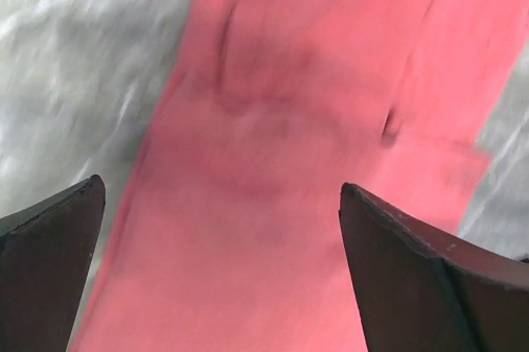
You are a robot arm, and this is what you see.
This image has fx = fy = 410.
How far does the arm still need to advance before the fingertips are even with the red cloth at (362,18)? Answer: ~133 millimetres
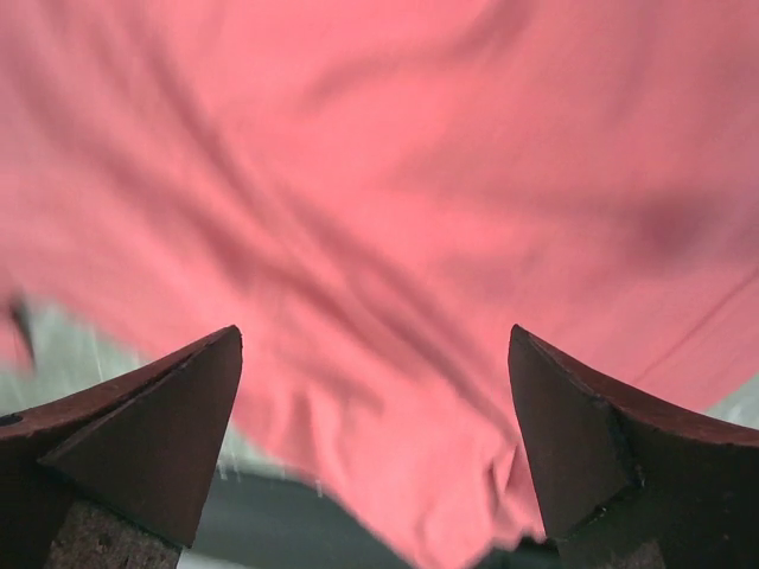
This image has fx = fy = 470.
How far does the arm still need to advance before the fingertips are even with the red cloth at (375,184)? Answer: ~93 millimetres
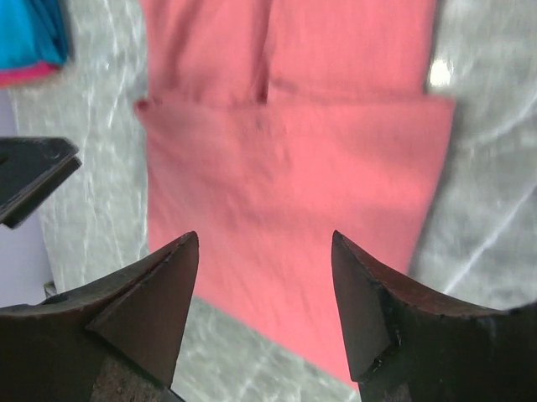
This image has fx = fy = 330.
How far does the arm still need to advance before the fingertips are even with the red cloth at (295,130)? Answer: ~97 millimetres
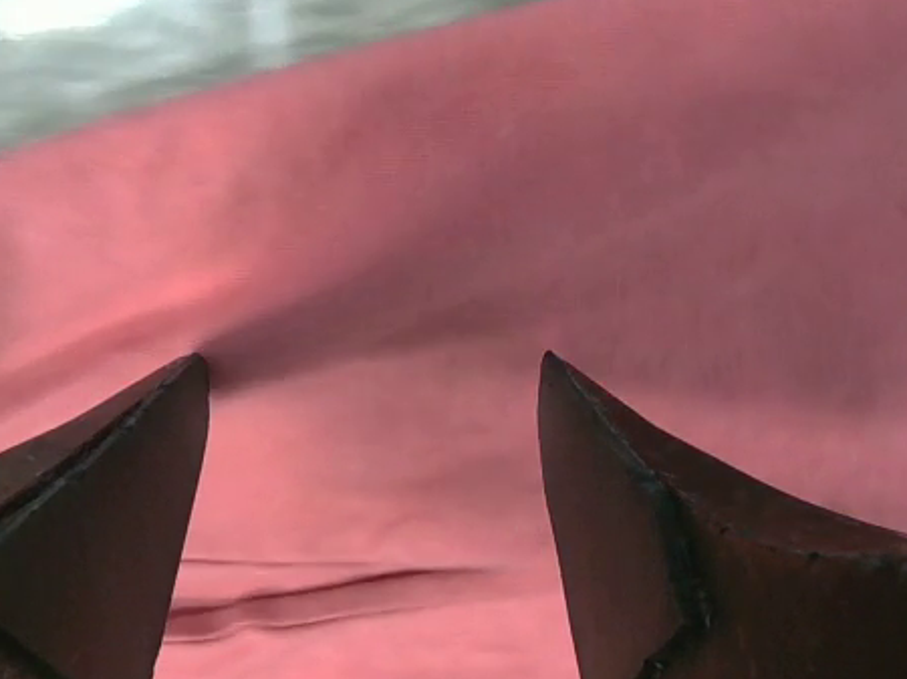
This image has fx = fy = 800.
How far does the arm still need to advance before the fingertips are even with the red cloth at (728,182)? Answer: ~23 millimetres
